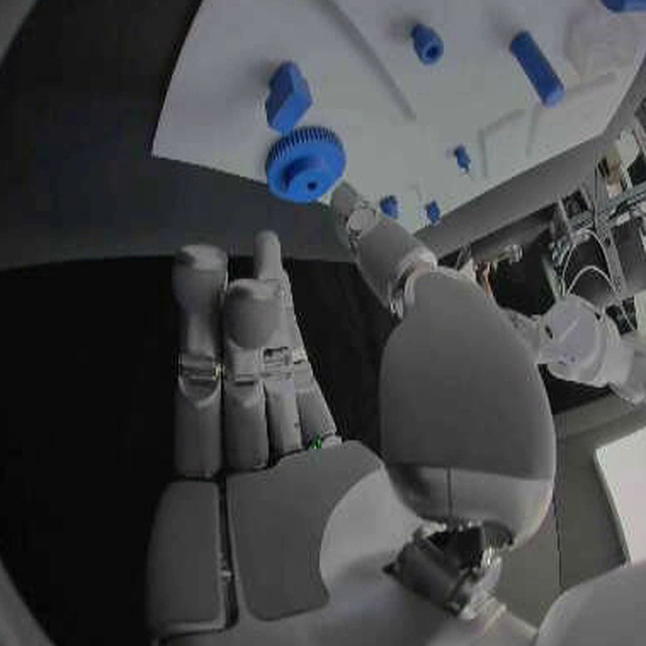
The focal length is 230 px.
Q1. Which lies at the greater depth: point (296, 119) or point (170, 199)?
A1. point (170, 199)

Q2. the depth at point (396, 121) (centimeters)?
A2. 13.9

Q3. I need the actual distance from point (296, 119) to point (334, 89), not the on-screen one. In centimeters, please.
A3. 3.9

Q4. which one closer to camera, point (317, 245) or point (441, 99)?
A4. point (441, 99)

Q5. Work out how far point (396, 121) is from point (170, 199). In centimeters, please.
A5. 18.1

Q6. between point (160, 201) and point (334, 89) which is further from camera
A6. point (160, 201)

